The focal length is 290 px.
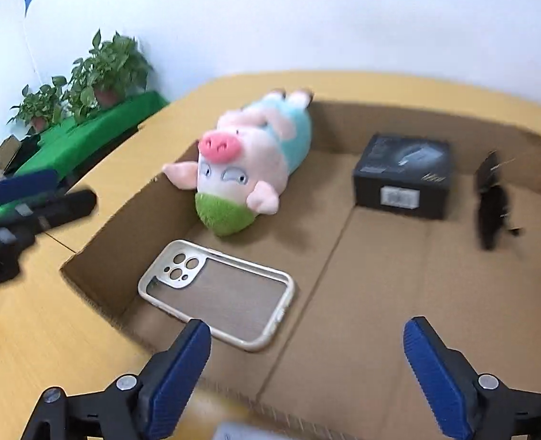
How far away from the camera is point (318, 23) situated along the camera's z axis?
0.699 meters

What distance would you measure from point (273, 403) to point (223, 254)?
15.0cm

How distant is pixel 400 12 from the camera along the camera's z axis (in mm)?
570

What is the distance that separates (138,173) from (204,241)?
0.275 metres

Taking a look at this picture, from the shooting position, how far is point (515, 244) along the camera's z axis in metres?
0.220

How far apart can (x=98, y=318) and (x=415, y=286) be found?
324mm

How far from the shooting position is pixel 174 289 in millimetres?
271

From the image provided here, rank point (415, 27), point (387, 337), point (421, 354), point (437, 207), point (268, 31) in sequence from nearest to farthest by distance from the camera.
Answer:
1. point (421, 354)
2. point (387, 337)
3. point (437, 207)
4. point (415, 27)
5. point (268, 31)

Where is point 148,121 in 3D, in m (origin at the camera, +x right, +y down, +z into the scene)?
(-0.348, -0.278, 0.744)

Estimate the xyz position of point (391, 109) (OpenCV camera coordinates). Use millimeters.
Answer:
(146, -140, 326)

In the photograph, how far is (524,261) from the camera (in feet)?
0.664

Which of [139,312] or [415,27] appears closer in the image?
[139,312]

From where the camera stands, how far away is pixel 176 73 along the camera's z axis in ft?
3.434

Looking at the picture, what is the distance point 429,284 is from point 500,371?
3.86 inches

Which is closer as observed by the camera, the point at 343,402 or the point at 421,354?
the point at 421,354

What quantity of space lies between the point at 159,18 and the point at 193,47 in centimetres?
21.5

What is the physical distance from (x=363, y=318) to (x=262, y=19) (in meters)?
0.898

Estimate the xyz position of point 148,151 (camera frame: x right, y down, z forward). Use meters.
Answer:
(-0.254, -0.142, 0.563)

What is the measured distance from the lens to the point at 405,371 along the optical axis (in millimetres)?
170

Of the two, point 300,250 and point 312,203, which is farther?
point 312,203

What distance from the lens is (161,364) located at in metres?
0.078

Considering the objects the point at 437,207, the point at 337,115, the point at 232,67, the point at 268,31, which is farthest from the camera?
the point at 232,67

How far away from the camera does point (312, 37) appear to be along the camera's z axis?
739 millimetres
